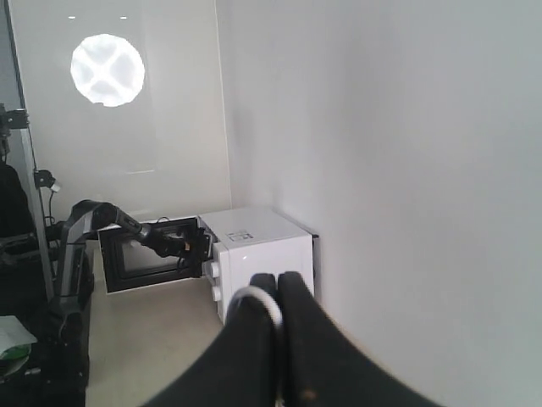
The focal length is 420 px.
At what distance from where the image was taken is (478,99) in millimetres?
665

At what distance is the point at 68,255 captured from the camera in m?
1.195

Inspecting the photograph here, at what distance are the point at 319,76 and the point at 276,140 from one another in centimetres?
40.9

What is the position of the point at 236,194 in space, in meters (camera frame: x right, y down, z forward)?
(-0.169, 0.039, 2.139)

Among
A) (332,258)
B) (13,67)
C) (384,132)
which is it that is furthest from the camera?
(13,67)

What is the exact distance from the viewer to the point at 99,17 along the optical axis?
6.032 feet

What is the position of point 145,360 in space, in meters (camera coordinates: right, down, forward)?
(-0.337, 0.471, 1.143)

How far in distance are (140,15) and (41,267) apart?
1.167 m

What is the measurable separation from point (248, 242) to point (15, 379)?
683 millimetres

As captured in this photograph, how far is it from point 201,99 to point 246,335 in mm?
2075

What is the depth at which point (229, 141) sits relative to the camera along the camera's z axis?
6.988ft

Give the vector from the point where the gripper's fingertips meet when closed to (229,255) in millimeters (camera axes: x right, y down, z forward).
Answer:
(-116, 165, 1087)

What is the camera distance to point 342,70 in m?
1.028

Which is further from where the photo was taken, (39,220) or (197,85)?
(197,85)

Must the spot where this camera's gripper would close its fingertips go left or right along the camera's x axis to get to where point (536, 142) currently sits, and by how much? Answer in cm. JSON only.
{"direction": "right", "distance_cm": 36.8}

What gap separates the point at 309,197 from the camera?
1322 millimetres

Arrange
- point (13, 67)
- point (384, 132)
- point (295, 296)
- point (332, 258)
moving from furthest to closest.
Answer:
point (13, 67) → point (332, 258) → point (384, 132) → point (295, 296)

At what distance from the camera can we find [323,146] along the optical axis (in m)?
1.185

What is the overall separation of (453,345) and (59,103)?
5.886 feet

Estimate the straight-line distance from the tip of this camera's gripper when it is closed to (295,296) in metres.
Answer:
0.019

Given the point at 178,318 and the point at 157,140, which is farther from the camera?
the point at 157,140

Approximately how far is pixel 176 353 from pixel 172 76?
131.4 cm

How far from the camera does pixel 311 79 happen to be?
1.188 metres

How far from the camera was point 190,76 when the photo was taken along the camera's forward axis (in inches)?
80.15

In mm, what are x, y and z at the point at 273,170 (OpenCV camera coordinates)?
(17, -61, 1584)

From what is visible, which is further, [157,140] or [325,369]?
[157,140]

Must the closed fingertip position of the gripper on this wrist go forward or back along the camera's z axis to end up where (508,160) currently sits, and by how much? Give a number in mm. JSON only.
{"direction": "forward", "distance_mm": 511}
